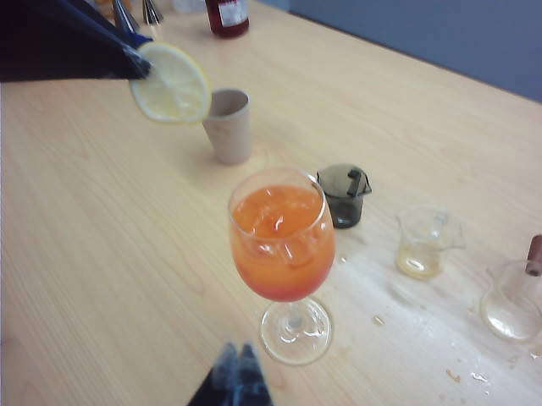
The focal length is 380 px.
- The spot at 49,49 is less than 10 cm from camera, true?
- No.
- Need the closer of the spot at 178,208 and the spot at 389,291 to the camera.
- The spot at 389,291.
- How far is the spot at 451,281 from me, looking through this camera? A rough figure will do.
- 42 cm.
- Please tell me whether the spot at 126,49 or the spot at 434,304 is farther from the camera.
- The spot at 434,304.
